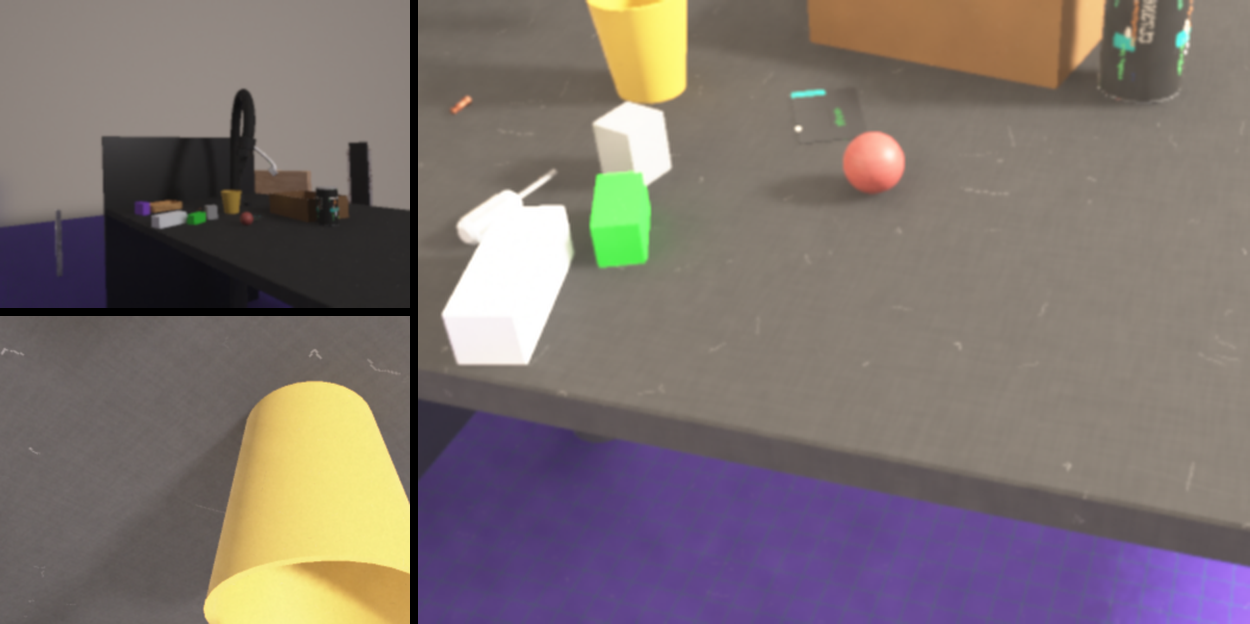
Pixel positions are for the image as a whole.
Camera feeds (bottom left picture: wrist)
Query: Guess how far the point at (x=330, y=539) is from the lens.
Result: Depth: 5.4 in.
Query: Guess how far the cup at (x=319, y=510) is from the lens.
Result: Depth: 5.7 in.
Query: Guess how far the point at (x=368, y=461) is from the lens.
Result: Depth: 6.5 in.
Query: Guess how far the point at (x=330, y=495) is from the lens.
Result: Depth: 5.9 in.
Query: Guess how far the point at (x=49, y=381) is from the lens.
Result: Depth: 8.2 in.
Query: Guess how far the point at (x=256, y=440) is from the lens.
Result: Depth: 7.4 in.
